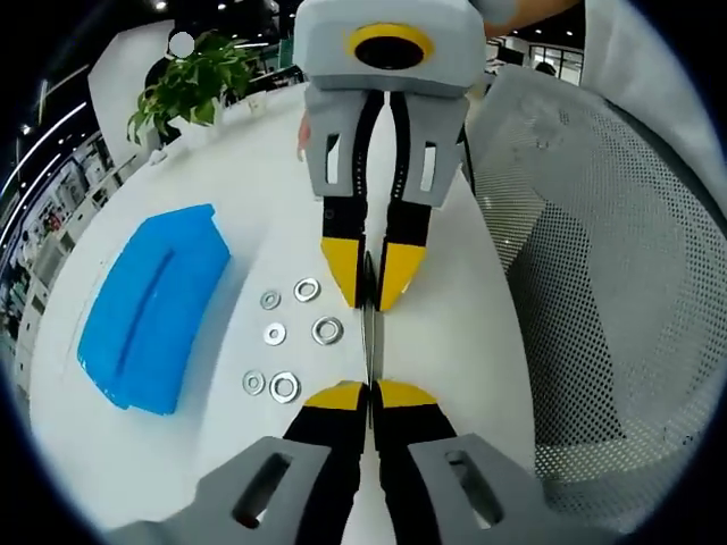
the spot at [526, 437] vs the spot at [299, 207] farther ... the spot at [299, 207]
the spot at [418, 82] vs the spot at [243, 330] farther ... the spot at [243, 330]
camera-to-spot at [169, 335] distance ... 11.8 centimetres
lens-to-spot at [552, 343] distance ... 13.2 centimetres
